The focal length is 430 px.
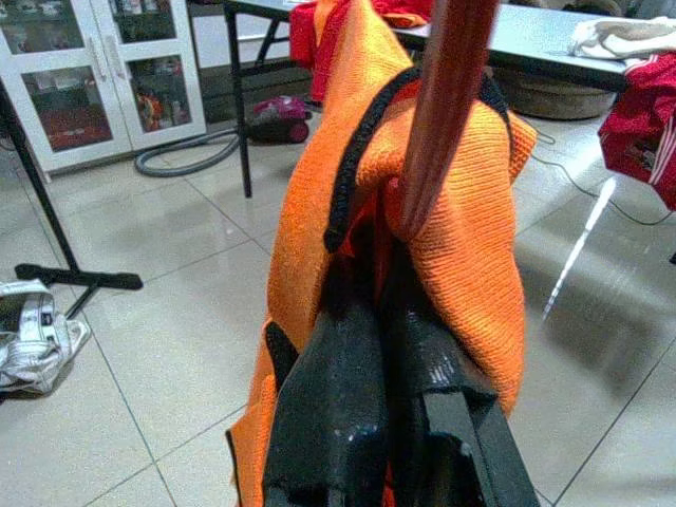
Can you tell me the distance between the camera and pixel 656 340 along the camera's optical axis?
1.130m

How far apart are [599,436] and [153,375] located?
98.9 centimetres

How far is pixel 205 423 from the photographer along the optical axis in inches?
35.29

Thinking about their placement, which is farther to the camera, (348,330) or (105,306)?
(105,306)

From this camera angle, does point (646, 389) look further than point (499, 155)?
Yes

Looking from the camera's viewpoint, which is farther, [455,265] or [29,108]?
[29,108]

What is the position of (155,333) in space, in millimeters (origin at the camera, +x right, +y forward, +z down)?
(-462, 1074, 200)

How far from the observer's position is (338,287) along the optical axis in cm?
7.7

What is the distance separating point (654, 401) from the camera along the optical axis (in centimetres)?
98.0

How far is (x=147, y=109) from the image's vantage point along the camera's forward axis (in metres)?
1.701

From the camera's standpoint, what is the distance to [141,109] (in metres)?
1.688

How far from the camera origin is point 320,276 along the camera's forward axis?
76mm

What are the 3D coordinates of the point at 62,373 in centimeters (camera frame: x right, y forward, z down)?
(-63.2, 97.4, 27.4)

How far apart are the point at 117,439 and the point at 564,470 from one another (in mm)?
900

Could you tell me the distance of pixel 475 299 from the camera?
0.071 meters

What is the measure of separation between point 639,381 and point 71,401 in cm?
130.4

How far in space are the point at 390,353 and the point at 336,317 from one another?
0.034 feet

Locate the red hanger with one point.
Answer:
(443, 95)
